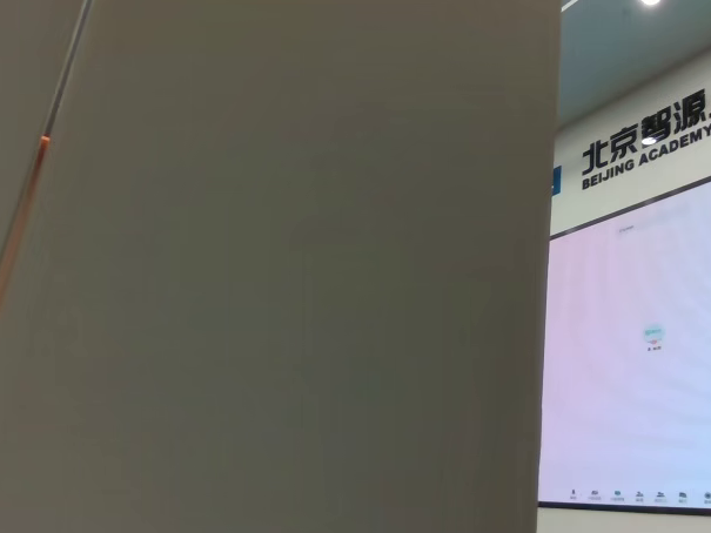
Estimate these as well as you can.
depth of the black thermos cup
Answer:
I can't tell, because I don't see any black thermos cup.
